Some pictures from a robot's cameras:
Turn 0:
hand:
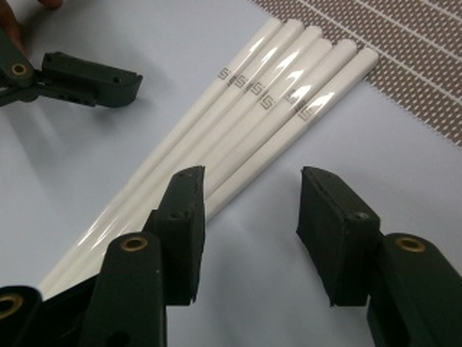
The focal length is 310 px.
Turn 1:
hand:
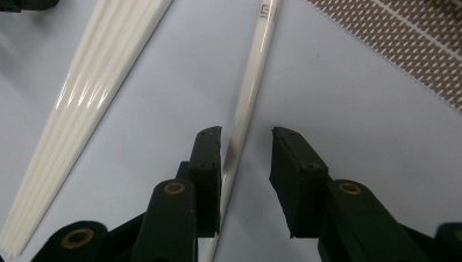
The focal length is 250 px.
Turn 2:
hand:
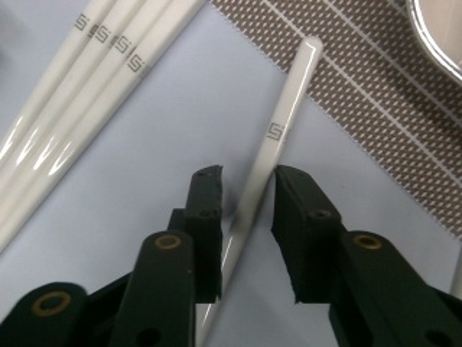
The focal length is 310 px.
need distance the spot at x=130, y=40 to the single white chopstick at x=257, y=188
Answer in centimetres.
7 cm
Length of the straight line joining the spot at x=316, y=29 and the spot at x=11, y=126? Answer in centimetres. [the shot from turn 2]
12 cm
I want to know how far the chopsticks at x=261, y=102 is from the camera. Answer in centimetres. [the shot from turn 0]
13 cm
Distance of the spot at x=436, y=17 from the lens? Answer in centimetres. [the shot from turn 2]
10 cm
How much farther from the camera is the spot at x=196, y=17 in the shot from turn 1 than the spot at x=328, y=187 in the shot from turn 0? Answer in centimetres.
4 cm
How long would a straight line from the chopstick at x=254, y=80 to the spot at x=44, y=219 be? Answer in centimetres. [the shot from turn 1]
17 cm
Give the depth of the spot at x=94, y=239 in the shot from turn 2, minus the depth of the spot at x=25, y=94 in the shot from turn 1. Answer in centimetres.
-4 cm
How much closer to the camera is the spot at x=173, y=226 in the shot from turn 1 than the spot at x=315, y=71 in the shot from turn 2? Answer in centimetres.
5 cm
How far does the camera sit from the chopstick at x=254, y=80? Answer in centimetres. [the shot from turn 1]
11 cm
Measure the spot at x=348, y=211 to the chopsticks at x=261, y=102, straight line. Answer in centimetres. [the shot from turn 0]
7 cm
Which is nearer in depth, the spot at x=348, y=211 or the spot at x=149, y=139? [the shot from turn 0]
the spot at x=348, y=211
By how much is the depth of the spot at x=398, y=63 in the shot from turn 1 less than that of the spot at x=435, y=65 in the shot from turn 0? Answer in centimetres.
2 cm
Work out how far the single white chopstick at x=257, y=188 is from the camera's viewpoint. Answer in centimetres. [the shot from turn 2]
10 cm
